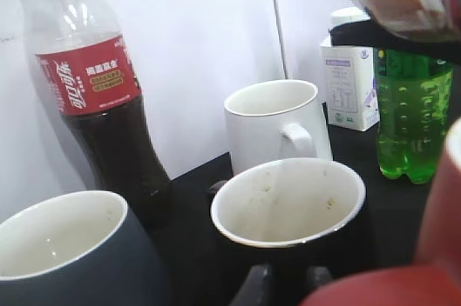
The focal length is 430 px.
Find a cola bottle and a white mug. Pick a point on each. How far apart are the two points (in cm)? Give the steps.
Cola bottle: at (74, 36), depth ≈ 29.2 cm
White mug: at (275, 119), depth ≈ 32.0 cm
Offset in the image plane ≈ 14.5 cm
Depth offset = 32.0 − 29.2 = 2.8 cm
Straight-line distance = √(offset in the image plane² + depth offset²) = √(14.5² + 2.8²) = 14.8 cm
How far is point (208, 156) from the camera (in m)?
0.455
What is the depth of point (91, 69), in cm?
29.1
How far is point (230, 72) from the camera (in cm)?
45.3
